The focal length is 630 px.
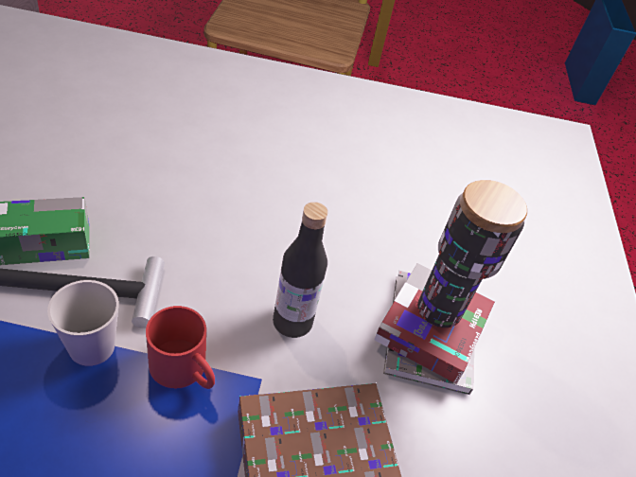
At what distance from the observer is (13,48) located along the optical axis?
128.0 centimetres

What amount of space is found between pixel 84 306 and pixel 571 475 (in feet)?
2.23

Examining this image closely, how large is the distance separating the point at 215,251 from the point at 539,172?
67.3cm

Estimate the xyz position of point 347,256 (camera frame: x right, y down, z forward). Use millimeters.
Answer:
(49, 30, 1035)

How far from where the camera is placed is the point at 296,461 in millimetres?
749

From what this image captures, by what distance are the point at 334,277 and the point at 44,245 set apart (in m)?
0.43

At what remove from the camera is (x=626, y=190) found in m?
2.34

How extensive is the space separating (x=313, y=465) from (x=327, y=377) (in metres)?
0.15

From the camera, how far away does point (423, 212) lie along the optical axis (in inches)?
44.61

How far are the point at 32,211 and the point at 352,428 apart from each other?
0.55 metres

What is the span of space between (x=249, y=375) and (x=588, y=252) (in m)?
0.65

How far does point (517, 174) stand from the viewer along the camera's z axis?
4.089ft

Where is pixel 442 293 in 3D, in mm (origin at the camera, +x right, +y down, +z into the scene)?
(167, 74, 850)

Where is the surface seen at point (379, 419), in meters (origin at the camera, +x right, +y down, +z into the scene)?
(0.078, 0.229, 0.801)

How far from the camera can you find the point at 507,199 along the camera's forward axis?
76.4cm

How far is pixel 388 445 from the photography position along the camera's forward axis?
77.9 cm

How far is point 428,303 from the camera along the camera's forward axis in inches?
34.69

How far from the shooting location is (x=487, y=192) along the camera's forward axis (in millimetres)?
767
